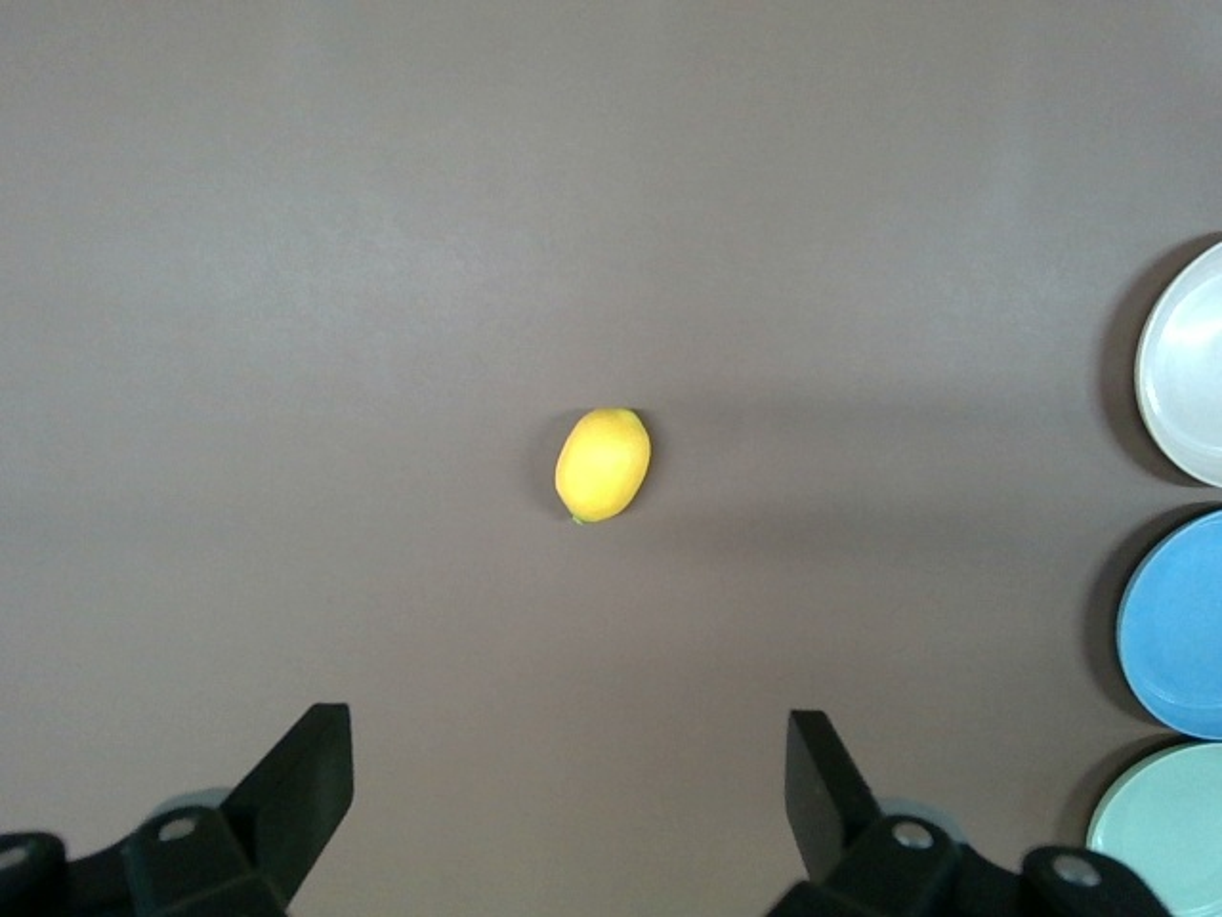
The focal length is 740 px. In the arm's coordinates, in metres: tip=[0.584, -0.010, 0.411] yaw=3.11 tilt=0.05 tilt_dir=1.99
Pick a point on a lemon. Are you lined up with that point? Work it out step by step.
Lemon: pixel (604, 457)
Where the gripper would land: (591, 487)
Offset right in the picture ≈ 0.009 m
Offset up in the picture ≈ 0.020 m
Picture right, in the arm's axes = (cos(yaw), sin(yaw)) = (cos(3.11), sin(3.11)) = (-1.000, 0.032)
Picture up, in the arm's axes = (-sin(yaw), cos(yaw)) = (-0.032, -1.000)
Move = offset right × picture right + offset up × picture up = 0.009 × (-1.000, 0.032) + 0.020 × (-0.032, -1.000) = (-0.010, -0.020) m
Goal = tip + move = (0.584, -0.010) + (-0.010, -0.020) = (0.574, -0.030) m
Length of the move = √((-0.010)² + (-0.020)²) = 0.022 m
Lined up (within 0.02 m)? 0.022 ≥ 0.02, so no
